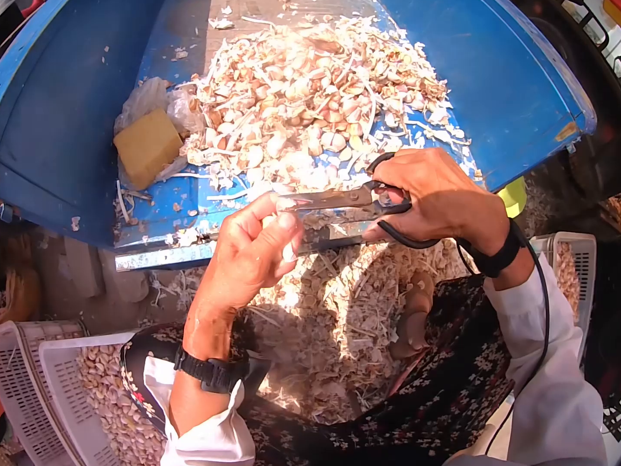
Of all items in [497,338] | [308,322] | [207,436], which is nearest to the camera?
[207,436]

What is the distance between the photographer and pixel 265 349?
0.603 metres

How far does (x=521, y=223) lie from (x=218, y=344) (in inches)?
43.93

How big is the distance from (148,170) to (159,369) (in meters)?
0.250

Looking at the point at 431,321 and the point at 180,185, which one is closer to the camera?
the point at 180,185

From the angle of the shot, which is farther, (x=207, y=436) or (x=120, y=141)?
(x=120, y=141)

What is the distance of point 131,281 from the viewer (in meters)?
0.578

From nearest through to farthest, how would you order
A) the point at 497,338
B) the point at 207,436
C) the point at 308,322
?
the point at 207,436, the point at 497,338, the point at 308,322

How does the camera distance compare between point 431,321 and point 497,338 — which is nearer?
point 497,338

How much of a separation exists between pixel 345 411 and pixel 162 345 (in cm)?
61.6

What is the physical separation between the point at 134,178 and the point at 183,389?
0.876 ft

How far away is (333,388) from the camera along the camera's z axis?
0.585m

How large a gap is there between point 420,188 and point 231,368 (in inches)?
9.94

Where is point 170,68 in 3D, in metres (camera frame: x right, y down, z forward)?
(-0.257, -0.307, 0.375)

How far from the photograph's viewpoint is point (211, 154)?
0.330m

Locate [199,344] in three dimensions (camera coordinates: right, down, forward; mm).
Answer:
(-102, 105, 218)

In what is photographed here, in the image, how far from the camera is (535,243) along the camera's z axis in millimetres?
537

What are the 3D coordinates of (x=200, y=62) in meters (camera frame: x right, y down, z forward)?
(-0.201, -0.318, 0.389)

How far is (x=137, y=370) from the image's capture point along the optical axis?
0.221m

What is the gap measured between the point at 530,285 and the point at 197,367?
333 mm

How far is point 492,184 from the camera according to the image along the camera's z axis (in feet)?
1.189

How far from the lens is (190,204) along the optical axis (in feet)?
1.059

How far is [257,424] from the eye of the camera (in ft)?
0.911
